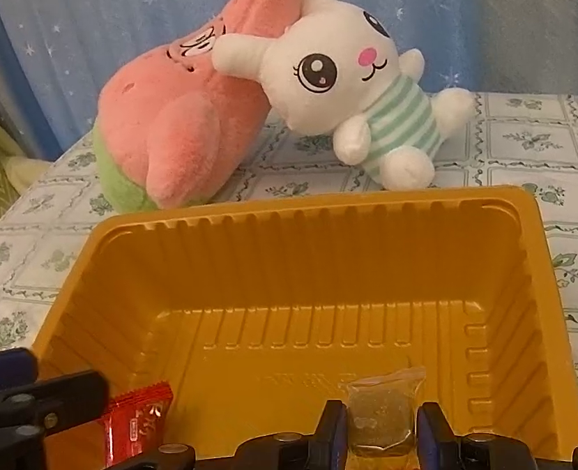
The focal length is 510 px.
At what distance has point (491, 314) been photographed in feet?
0.87

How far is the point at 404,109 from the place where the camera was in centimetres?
37.7

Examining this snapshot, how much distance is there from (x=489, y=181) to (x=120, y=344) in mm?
297

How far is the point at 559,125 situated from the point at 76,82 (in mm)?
998

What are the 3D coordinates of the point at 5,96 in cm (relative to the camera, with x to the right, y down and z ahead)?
(-73.9, -36.5, 116.7)

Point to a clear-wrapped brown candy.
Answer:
[381,413]

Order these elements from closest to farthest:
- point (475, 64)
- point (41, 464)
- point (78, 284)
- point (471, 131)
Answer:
point (41, 464) → point (78, 284) → point (471, 131) → point (475, 64)

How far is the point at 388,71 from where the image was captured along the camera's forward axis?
374 mm

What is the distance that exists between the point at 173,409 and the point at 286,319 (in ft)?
0.29

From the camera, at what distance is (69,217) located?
19.61 inches

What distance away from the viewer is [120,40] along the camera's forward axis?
891 millimetres

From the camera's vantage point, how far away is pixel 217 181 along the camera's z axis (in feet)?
1.24

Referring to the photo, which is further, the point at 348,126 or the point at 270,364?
the point at 348,126

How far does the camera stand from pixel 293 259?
303mm

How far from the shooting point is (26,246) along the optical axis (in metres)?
0.47

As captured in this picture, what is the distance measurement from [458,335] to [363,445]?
16.3cm

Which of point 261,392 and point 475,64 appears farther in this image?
point 475,64

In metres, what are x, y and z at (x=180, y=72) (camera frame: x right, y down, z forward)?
(-0.087, -0.126, 0.387)
